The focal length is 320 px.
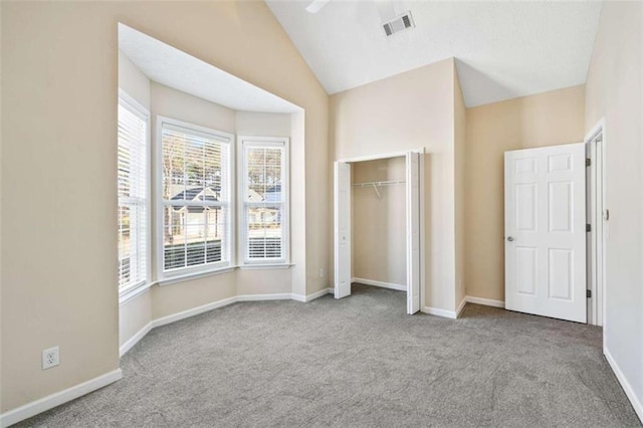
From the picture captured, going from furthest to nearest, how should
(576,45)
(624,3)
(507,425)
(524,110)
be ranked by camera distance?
1. (524,110)
2. (576,45)
3. (624,3)
4. (507,425)

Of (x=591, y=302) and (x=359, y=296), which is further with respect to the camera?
(x=359, y=296)

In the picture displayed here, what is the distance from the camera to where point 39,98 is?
6.61 ft

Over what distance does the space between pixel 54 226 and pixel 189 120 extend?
2.11 m

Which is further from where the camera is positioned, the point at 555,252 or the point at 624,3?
the point at 555,252

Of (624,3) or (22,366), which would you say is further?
(624,3)

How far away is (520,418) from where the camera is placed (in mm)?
1933

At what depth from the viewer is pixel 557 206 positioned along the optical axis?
369 centimetres

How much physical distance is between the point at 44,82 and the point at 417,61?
3.65m

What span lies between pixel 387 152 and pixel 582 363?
2.92 m

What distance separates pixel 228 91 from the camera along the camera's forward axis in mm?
3725

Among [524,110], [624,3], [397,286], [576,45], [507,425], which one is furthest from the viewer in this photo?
[397,286]

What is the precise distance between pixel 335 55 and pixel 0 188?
143 inches

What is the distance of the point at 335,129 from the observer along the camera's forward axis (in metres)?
4.78

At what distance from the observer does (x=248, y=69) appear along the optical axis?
3533 millimetres

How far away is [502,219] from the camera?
4137 mm

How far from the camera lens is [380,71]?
420 cm

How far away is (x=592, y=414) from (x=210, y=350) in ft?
9.37

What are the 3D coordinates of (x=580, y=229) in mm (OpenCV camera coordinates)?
(2904, 175, 3562)

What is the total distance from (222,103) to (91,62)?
193 cm

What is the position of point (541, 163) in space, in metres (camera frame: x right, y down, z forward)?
(2.61, -0.60, 3.78)

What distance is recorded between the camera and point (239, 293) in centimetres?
440

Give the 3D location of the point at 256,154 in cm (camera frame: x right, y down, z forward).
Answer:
(-91, -84, 446)
